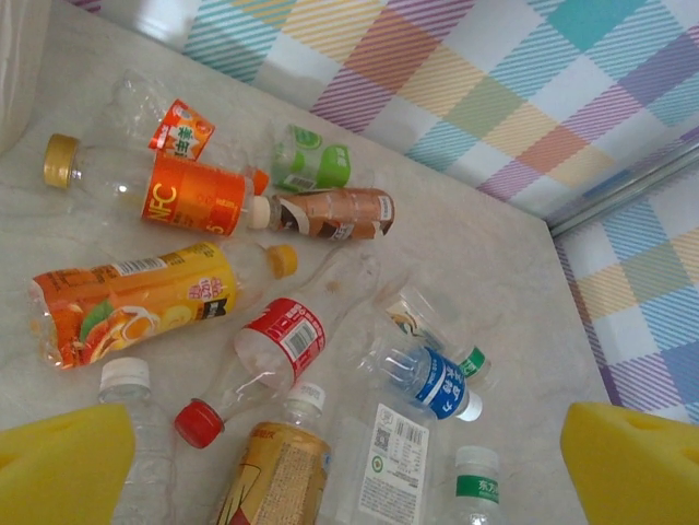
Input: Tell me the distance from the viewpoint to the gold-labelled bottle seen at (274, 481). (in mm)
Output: 281
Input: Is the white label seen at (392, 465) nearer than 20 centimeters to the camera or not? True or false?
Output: false
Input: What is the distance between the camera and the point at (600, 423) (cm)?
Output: 8.0
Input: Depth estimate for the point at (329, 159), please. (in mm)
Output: 474
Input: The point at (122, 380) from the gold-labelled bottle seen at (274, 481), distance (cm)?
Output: 12.2
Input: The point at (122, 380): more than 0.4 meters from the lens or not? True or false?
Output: false
